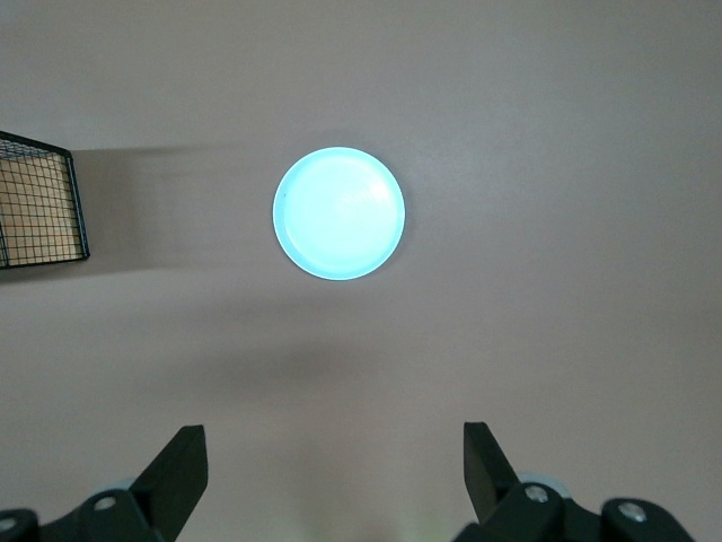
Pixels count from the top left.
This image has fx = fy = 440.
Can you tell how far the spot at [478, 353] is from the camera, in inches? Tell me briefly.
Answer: The spot at [478, 353] appears at a camera distance of 25.6 inches.
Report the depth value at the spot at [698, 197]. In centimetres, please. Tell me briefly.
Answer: Measured from the camera, the spot at [698, 197] is 62.3 centimetres away.
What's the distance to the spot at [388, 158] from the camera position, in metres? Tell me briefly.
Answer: Measured from the camera, the spot at [388, 158] is 0.620 metres away.
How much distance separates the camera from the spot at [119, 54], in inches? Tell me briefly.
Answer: Measured from the camera, the spot at [119, 54] is 23.7 inches away.
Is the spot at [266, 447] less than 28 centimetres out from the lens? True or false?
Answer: False.
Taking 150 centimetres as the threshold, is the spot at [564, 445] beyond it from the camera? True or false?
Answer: False.
